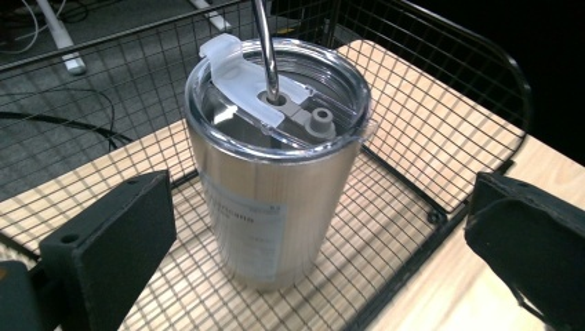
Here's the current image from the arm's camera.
Question: Does the surface at (319, 319) fall at a range of less than 6 inches from the camera?
Answer: No

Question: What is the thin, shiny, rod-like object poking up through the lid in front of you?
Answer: A metal straw

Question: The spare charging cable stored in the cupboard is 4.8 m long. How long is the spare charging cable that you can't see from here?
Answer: The spare charging cable is 4.8 m long.

Question: How far from the camera would you say the metal straw at (266, 47) is?
Answer: 5.6 inches

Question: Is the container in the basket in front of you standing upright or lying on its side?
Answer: It is standing upright.

Question: The surface at (331, 228) nearer to the lens than the tumbler at (276, 186)?
Answer: No

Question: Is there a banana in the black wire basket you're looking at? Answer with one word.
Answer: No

